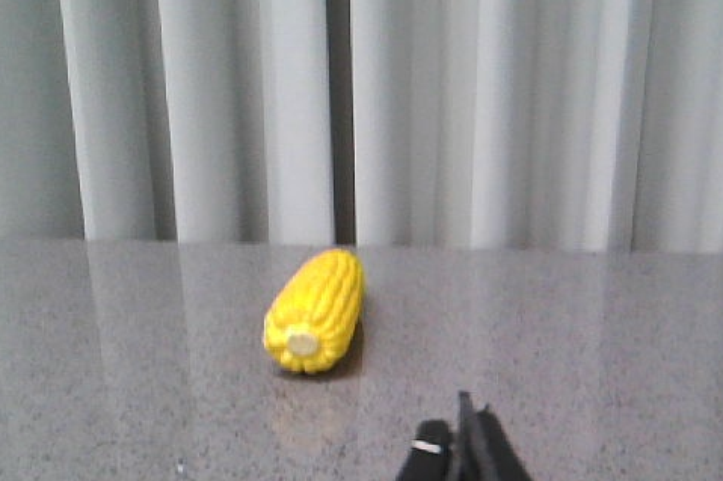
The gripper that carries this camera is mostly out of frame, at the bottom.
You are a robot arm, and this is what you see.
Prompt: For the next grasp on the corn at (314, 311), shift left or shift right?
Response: Left.

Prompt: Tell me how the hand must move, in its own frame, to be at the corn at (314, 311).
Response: 8.2 cm left, 10.1 cm down, 29.4 cm forward.

